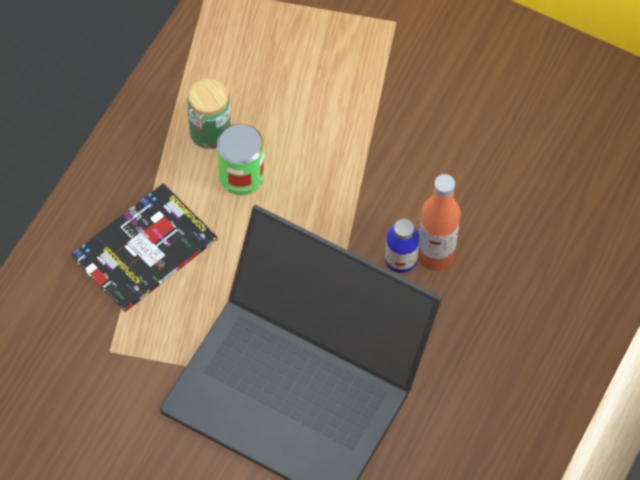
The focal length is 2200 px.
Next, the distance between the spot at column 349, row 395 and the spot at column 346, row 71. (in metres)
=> Somewhere around 0.59 m.
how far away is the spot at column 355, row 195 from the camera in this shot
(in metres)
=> Roughly 3.56 m from the viewpoint.
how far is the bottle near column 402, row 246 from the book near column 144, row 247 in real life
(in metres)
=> About 0.41 m.
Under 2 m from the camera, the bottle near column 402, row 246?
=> no
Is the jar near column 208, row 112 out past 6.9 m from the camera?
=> no
